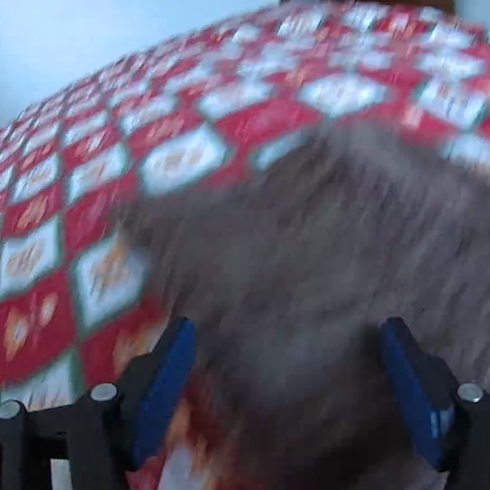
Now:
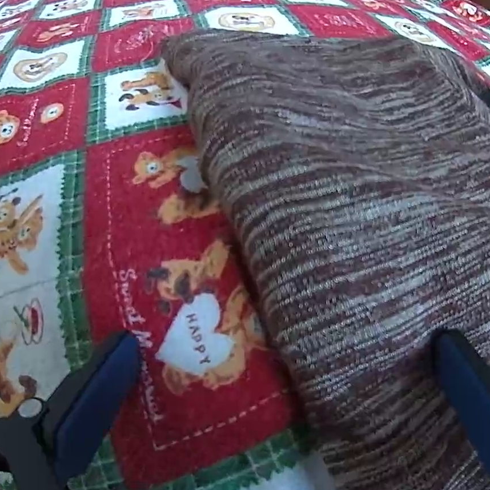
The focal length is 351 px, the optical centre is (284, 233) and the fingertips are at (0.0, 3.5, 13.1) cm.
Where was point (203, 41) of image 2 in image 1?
[143, 209]
